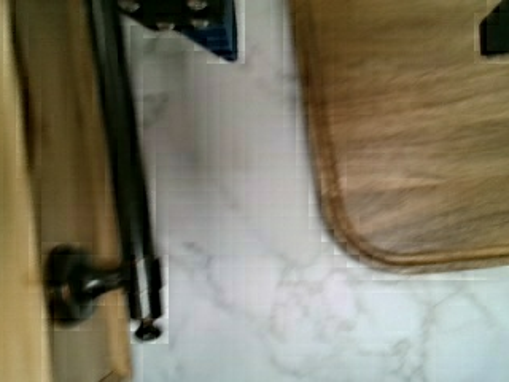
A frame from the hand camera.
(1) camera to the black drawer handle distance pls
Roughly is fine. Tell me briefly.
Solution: From the viewpoint of this photo, the black drawer handle is 0.29 m away.
